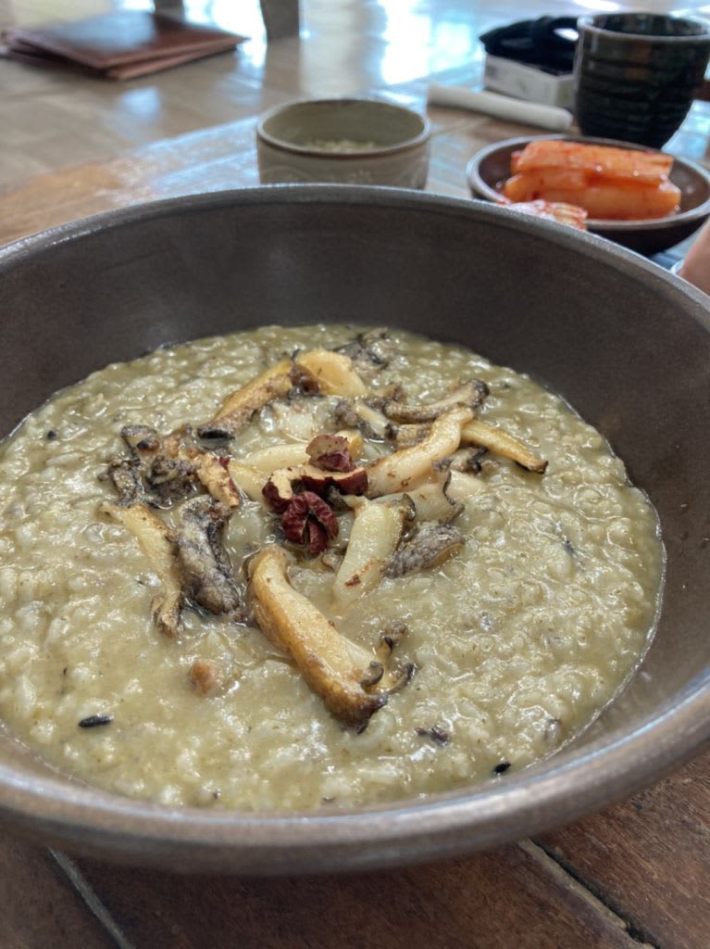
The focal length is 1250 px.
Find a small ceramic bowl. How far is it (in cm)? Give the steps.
Location: (344, 143)
Edge pixels: (257, 141), (428, 146)
Apparent span = √((428 − 257)² + (146 − 141)²) = 171 px
Physical span ≈ 9.3 cm
Depth = focal length × physical span / apparent span = 1250 × 9.3 / 171 = 68.0 cm
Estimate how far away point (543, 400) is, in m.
0.555
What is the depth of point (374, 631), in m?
0.460
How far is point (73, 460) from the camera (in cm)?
52.0
